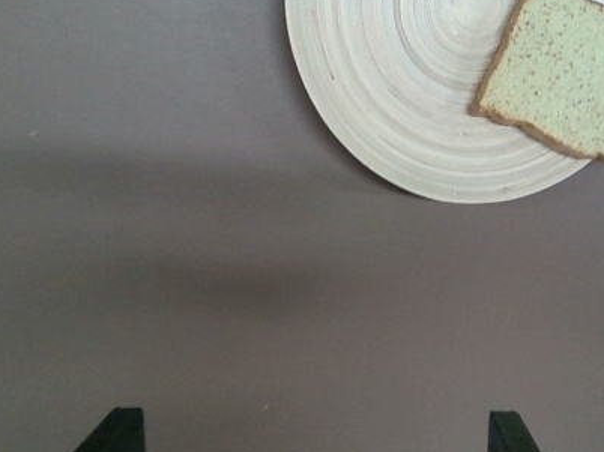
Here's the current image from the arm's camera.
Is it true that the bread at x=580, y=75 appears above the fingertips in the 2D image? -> Yes.
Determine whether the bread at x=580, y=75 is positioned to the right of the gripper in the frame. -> Yes
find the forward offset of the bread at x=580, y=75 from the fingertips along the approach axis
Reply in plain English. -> In the gripper's forward direction, the gap from the tips to the bread at x=580, y=75 measures 293 mm.
